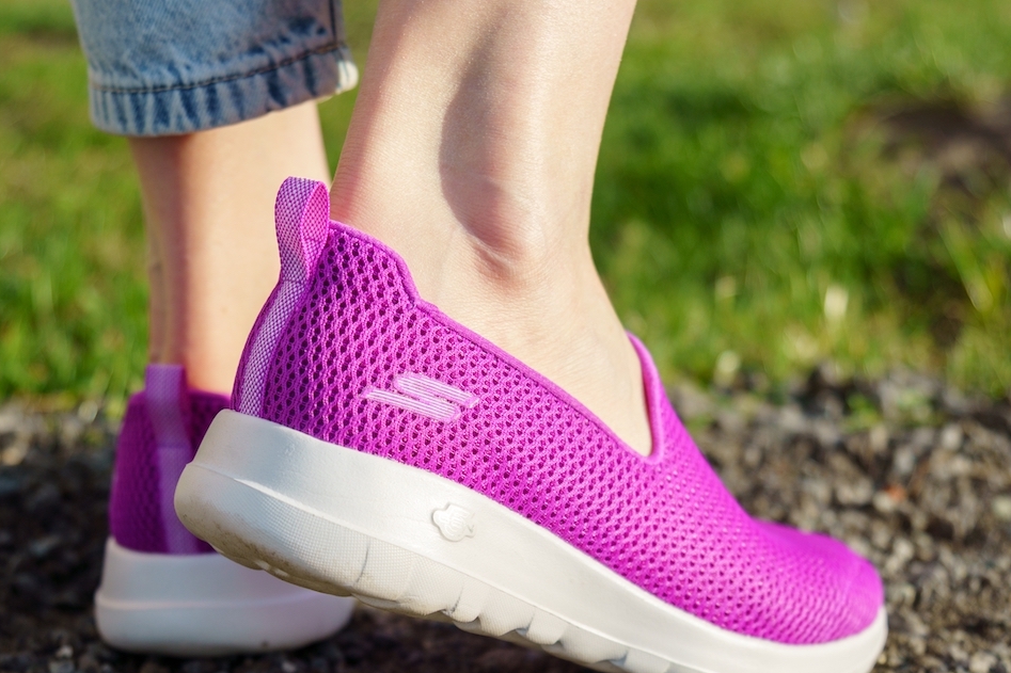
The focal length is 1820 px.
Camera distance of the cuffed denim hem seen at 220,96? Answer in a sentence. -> The camera is separated from the cuffed denim hem seen at 220,96 by 72.1 cm.
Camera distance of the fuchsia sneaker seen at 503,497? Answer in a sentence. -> The camera is separated from the fuchsia sneaker seen at 503,497 by 65.9 cm.
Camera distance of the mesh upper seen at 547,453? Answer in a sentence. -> The camera is separated from the mesh upper seen at 547,453 by 66.8 cm.
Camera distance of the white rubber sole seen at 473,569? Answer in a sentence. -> The camera is separated from the white rubber sole seen at 473,569 by 64.6 cm.
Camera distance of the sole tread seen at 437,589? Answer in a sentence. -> The camera is separated from the sole tread seen at 437,589 by 63.8 cm.
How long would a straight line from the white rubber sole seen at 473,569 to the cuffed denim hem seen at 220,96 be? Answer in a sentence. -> The distance of the white rubber sole seen at 473,569 from the cuffed denim hem seen at 220,96 is about 21.9 cm.
